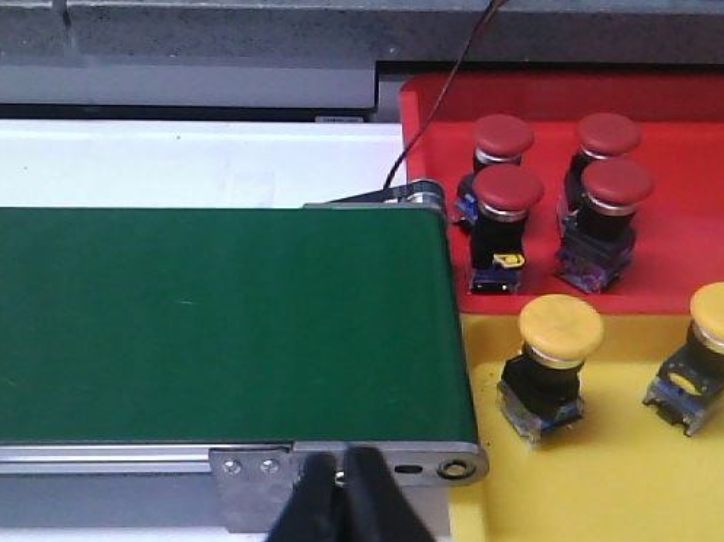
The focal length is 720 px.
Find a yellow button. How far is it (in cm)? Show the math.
Location: (563, 327)
Opposite edges: (520, 327), (602, 327)
Size in the image = 602 - 520 = 82 px
Physical size ~ 3.6 cm
Distance = focal length * physical size / size in the image = 720 * 3.6 / 82 = 31.6 cm
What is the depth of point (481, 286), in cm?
42.9
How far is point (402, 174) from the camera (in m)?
0.520
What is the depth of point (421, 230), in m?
0.380
